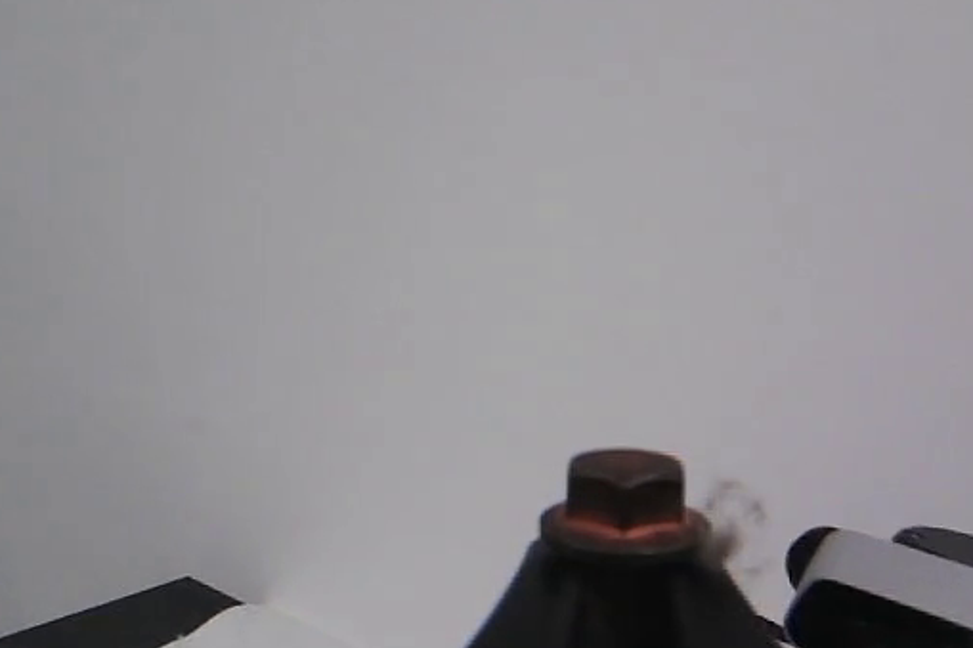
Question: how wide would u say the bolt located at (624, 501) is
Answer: 1.4 cm.

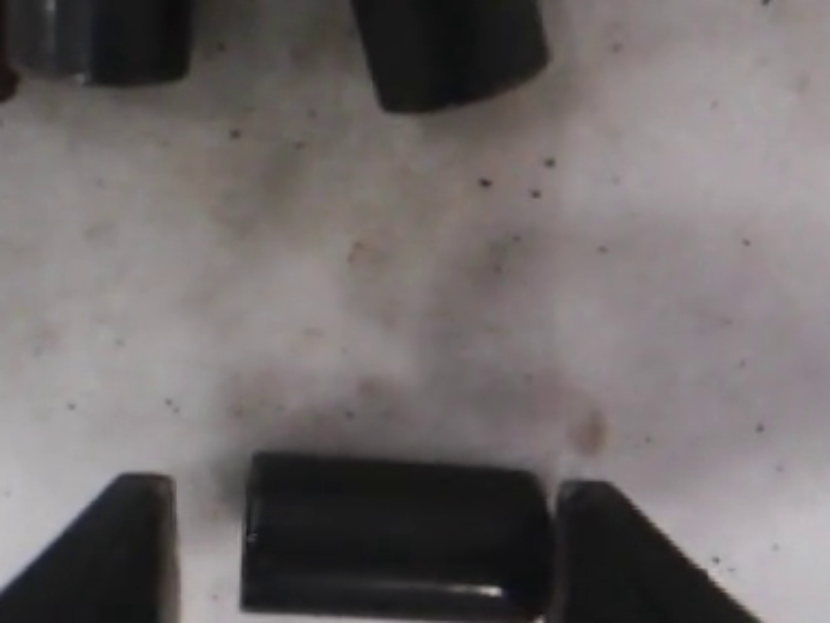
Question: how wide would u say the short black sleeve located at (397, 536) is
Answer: 1.8 cm.

